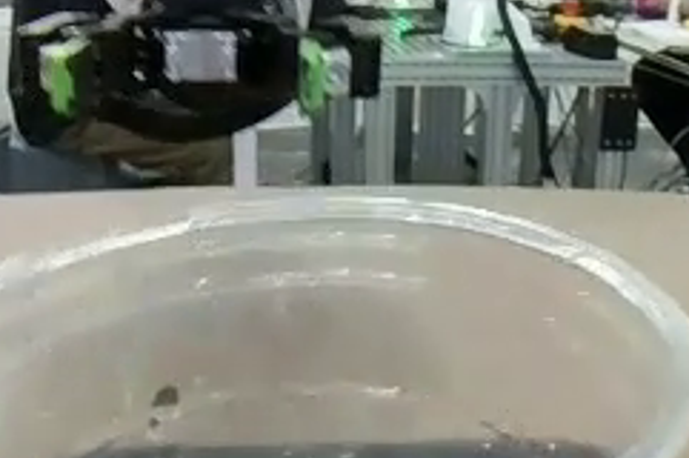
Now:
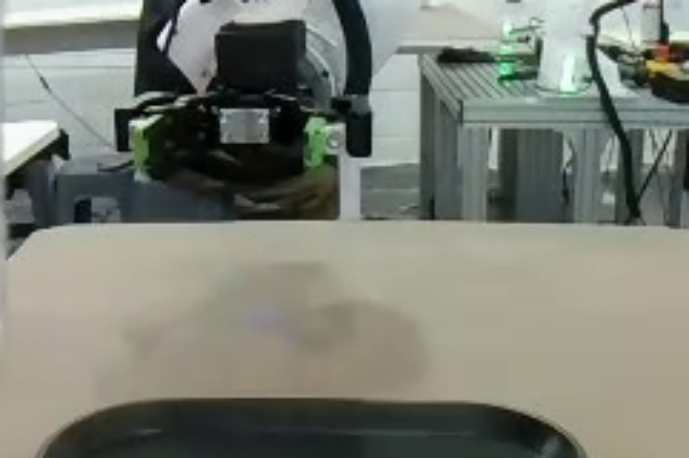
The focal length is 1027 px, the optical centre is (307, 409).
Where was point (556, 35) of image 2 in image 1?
out of view
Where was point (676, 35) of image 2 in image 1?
out of view
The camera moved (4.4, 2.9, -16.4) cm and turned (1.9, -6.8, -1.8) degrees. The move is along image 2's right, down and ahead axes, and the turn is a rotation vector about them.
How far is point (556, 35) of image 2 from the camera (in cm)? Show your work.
Match in image 1: out of view, so can't triangulate
Depth by eye ≈ 234.9 cm
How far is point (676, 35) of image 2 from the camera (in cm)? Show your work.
Match in image 1: out of view, so can't triangulate
Depth by eye ≈ 251.4 cm
